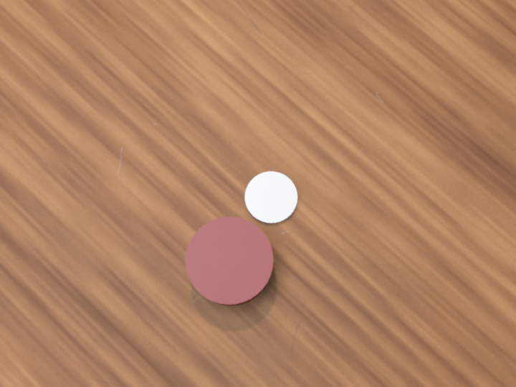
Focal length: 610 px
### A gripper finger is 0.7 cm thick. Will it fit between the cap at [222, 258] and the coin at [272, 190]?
No.

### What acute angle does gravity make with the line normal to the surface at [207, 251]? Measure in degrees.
Approximately 0°.

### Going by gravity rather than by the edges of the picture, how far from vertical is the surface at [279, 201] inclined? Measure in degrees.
Approximately 90°.

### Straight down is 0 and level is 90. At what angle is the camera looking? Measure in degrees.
Approximately 12°.

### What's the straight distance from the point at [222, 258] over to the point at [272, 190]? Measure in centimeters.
Approximately 4.1 cm.

